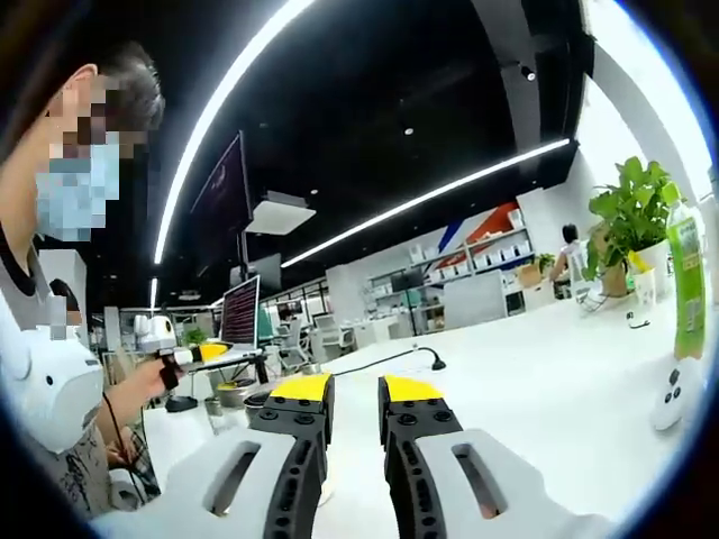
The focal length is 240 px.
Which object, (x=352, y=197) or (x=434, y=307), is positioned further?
(x=434, y=307)

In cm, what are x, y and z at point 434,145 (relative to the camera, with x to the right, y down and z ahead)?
(110.2, -176.5, 293.7)

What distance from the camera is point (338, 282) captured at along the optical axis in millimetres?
5641

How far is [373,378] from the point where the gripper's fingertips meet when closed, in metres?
0.511

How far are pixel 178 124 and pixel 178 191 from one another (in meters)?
0.758

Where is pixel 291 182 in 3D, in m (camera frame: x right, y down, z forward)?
(-0.956, -1.258, 3.207)

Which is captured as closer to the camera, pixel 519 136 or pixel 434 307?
pixel 519 136

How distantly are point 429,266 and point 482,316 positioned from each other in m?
4.184

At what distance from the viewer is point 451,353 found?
63.9cm

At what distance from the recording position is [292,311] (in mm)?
5223

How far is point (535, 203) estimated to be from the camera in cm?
389.6

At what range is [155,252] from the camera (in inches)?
119.86

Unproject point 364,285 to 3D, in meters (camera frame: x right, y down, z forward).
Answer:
(0.179, 0.417, 5.745)

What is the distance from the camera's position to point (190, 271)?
184.36 inches

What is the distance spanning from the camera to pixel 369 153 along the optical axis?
9.750ft

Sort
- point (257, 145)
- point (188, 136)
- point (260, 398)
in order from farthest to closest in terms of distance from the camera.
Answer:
point (257, 145) > point (188, 136) > point (260, 398)

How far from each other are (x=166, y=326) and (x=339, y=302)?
516.5 cm

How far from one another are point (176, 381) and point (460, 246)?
537.5 centimetres

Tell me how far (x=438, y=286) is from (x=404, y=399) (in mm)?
5513

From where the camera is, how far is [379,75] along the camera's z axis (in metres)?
1.752

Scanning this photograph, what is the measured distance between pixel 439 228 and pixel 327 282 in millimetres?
3010

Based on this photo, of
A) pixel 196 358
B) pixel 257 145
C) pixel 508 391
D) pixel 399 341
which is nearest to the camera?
pixel 508 391

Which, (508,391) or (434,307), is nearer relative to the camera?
(508,391)

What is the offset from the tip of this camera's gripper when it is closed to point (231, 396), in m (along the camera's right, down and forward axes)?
(-0.151, 0.088, 0.082)

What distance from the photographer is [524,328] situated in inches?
24.27

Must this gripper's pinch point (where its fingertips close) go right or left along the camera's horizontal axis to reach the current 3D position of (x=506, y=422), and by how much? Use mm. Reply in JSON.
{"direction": "right", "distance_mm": 171}

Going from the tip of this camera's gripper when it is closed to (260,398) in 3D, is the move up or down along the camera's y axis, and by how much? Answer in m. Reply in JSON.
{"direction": "down", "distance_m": 0.064}
